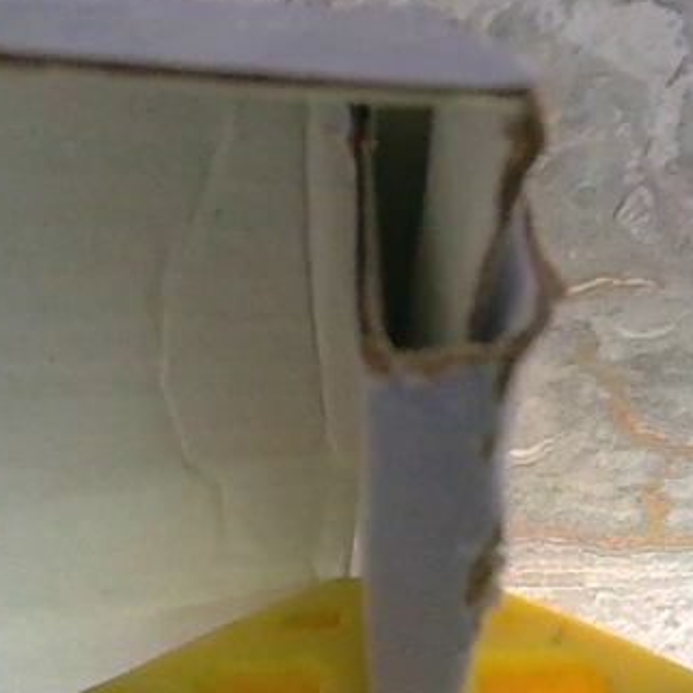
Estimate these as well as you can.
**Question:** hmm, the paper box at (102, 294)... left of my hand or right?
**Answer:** Left

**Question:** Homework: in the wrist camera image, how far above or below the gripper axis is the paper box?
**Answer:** Up 1.4 inches

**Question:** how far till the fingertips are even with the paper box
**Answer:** 0.4 inches

